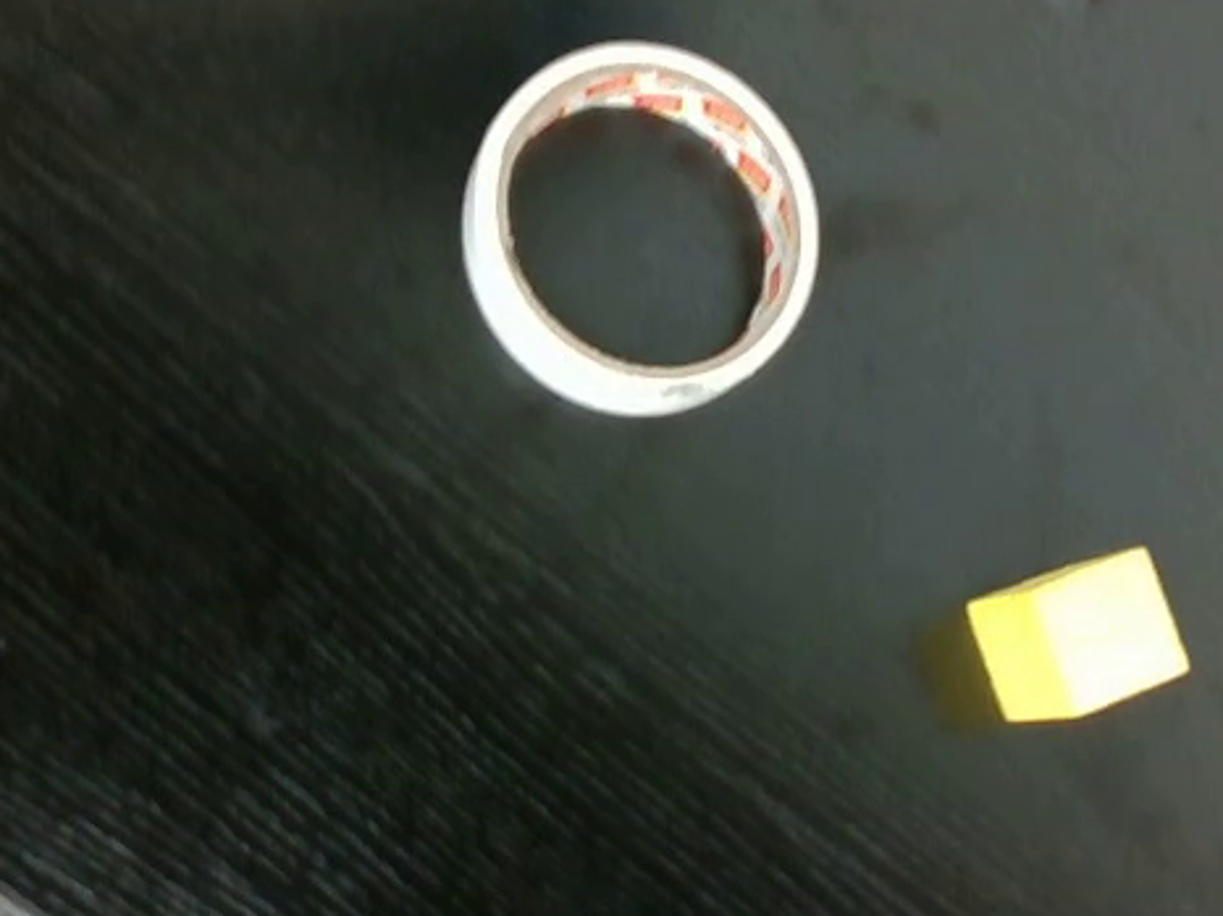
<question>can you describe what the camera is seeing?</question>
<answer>a dark surface with a streaky, wood-like grain fills the view. a white roll of tape with red and white printing inside its core lies near the top, and a bright yellow block sits toward the lower right.</answer>
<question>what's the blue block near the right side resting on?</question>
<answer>the block is actually yellow, and it's resting on a dark surface.</answer>
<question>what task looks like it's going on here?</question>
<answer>probably picking up tabletop objects</answer>
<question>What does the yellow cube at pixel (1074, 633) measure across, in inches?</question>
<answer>2.0 inches</answer>
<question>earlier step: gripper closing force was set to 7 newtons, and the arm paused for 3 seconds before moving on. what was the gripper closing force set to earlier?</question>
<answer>it was set to 7 newtons.</answer>
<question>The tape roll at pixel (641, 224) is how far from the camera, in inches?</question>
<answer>17.0 inches</answer>
